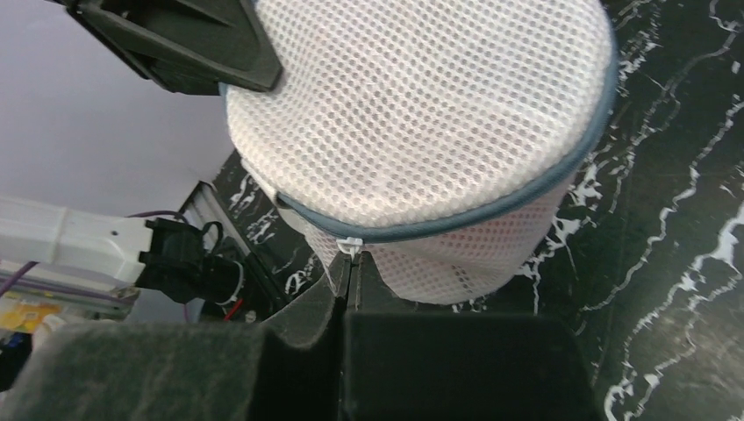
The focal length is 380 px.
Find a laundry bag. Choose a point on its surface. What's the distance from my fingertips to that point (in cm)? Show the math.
Where the fingertips would meet: at (352, 259), depth: about 14.9 cm
Laundry bag: at (414, 144), depth: about 14.3 cm
Ahead = object depth - fingertip depth = 14.3 - 14.9 = -0.6 cm
Right of the fingertips: about 2.4 cm
Down from the fingertips: about -4.4 cm
Distance = sqrt(ahead^2 + right^2 + down^2) = sqrt((-0.6)^2 + 2.4^2 + (-4.4)^2) = 5.0 cm
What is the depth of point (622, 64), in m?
0.345
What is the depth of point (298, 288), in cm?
48.2
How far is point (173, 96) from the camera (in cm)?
66.4
